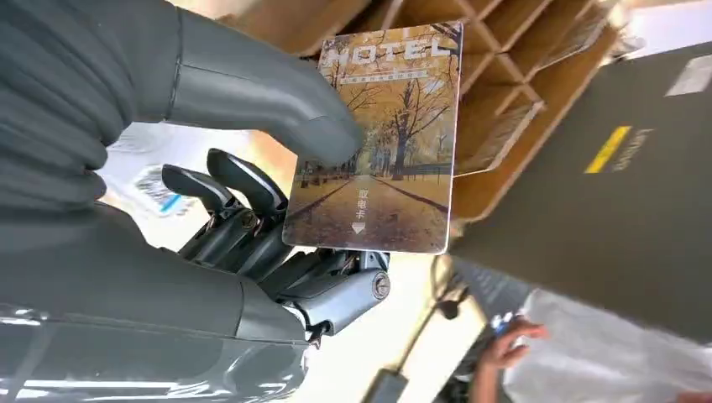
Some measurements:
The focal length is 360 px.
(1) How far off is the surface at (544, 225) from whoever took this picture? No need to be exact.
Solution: Around 14 inches.
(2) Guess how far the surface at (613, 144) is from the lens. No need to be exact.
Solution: Around 15 inches.
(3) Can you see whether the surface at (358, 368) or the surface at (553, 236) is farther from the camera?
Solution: Probably the surface at (358, 368).
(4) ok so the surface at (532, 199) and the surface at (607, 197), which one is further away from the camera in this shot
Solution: It would be the surface at (532, 199).
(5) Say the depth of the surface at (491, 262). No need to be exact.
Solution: I'd say 15 inches.
